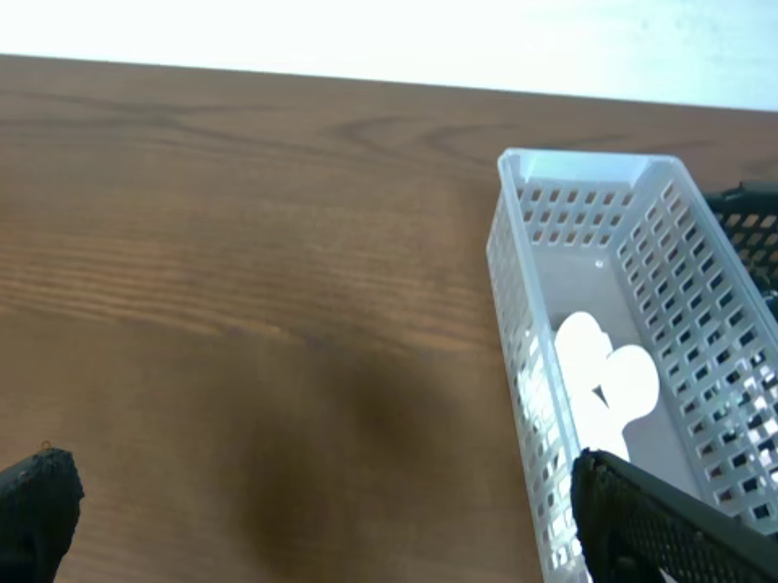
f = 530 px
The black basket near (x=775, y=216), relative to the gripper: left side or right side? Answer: Right
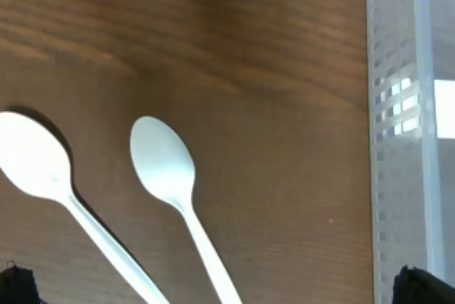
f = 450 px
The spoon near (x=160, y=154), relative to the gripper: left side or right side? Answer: Left
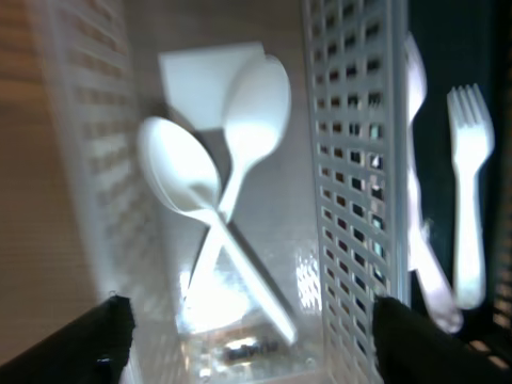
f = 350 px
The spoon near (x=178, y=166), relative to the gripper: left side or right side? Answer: Left
